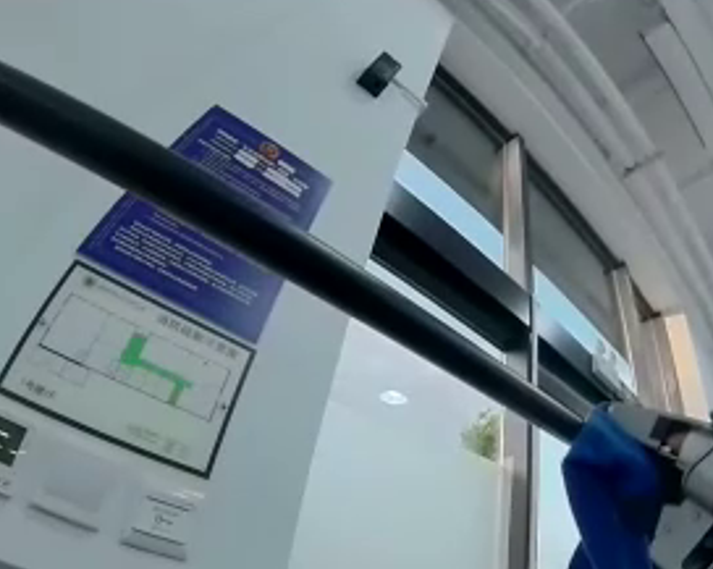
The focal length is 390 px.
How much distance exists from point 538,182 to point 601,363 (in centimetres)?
178.8

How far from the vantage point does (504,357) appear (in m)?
1.640

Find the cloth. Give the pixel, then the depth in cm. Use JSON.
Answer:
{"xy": [617, 536], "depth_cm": 20.7}

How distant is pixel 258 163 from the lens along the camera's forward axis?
826 mm

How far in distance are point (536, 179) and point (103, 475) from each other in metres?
3.423

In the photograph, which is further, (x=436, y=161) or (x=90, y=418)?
(x=436, y=161)

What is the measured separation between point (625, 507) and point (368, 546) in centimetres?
81.5

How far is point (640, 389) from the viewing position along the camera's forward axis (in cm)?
255.2

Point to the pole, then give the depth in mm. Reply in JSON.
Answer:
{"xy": [229, 205], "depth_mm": 188}

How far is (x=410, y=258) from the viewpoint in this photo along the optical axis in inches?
60.25

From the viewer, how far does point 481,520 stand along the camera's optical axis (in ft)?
3.553

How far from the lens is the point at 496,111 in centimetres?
294.1

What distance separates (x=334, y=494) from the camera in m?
0.874

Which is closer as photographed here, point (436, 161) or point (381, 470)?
point (381, 470)

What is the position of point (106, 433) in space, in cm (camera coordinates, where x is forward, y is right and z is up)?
(44.3, -31.9, -16.4)

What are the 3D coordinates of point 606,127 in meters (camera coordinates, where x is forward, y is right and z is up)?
(2.881, 1.914, 1.391)

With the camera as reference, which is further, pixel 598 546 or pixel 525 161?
pixel 525 161

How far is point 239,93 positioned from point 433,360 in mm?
888

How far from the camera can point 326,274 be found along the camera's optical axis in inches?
7.96
